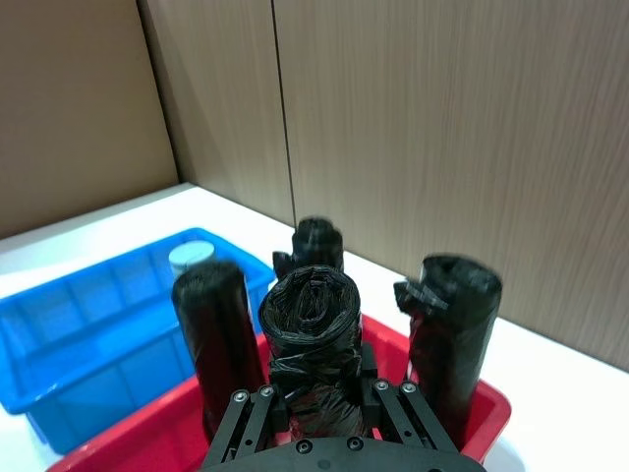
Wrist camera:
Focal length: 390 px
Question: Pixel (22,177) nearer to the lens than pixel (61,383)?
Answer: No

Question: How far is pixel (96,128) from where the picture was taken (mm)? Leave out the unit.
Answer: 762

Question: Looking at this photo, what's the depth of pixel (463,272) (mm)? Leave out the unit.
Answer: 218

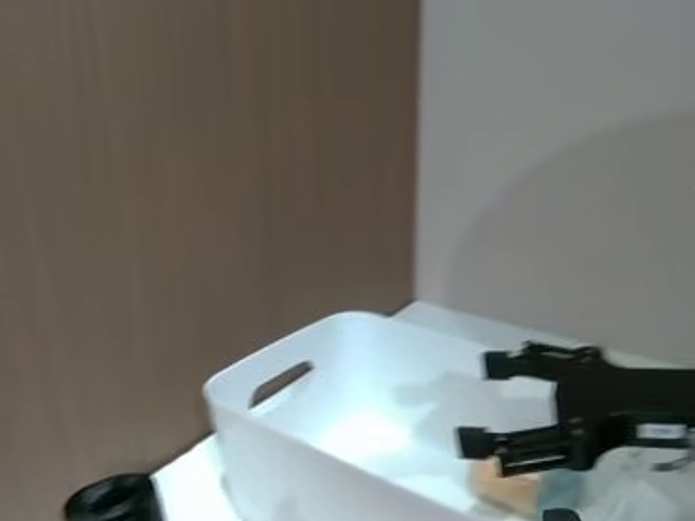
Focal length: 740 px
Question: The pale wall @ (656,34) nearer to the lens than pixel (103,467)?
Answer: No

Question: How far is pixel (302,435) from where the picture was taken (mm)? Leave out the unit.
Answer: 669

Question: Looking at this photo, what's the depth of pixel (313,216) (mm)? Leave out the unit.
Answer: 778

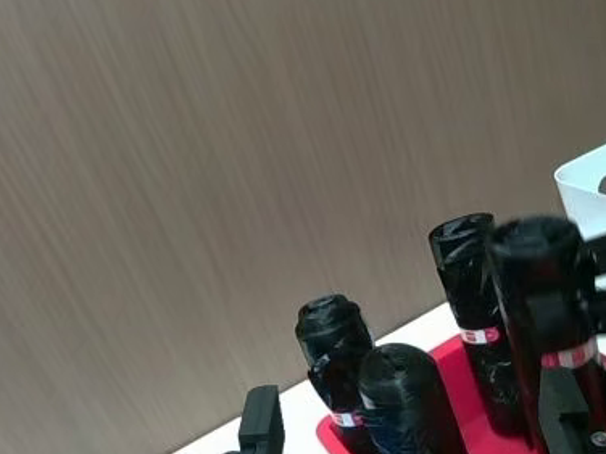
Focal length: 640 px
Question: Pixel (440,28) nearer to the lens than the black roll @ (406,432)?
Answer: No

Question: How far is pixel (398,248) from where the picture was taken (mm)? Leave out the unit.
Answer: 627

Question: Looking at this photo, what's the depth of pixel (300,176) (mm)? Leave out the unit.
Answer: 576

